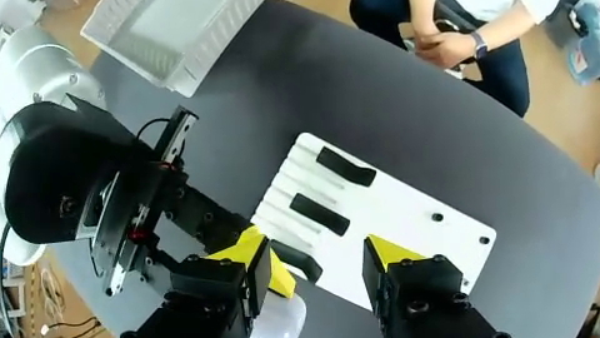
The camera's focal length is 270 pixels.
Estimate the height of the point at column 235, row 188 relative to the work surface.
Measured up from the work surface, the point at column 235, row 188 is at 0.0 cm.
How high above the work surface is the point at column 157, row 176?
Relative to the work surface, the height of the point at column 157, row 176 is 21.1 cm.
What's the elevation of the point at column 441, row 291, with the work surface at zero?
Relative to the work surface, the height of the point at column 441, row 291 is 24.5 cm.
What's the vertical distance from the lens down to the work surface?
The camera is 32.4 cm above the work surface.
